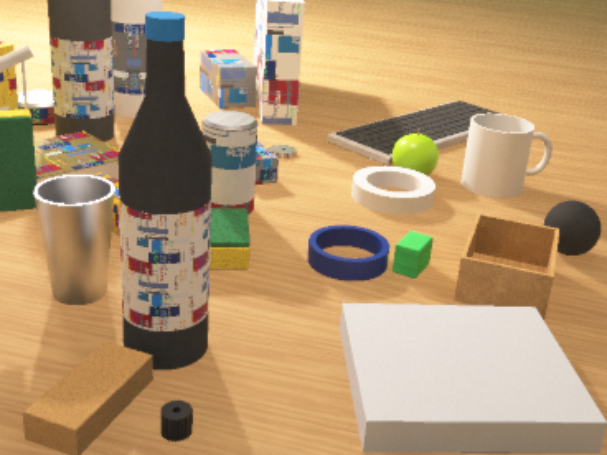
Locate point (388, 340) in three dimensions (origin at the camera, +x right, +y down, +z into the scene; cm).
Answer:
(7.6, 10.0, 71.0)

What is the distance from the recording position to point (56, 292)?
0.79m

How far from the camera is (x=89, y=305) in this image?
78.8cm

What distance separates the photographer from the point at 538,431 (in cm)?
62.4

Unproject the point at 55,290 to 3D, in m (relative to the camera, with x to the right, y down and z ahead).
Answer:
(-0.243, 0.062, 0.787)

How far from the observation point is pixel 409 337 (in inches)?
28.23

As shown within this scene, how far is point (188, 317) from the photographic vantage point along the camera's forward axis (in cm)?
68.8

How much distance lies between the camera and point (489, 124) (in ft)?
3.77

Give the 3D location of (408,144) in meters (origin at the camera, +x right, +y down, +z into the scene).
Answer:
(0.149, -0.119, 1.123)

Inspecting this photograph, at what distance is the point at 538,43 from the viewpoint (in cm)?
210.4

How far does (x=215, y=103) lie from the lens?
4.626ft

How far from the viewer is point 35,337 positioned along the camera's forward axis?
2.411 feet
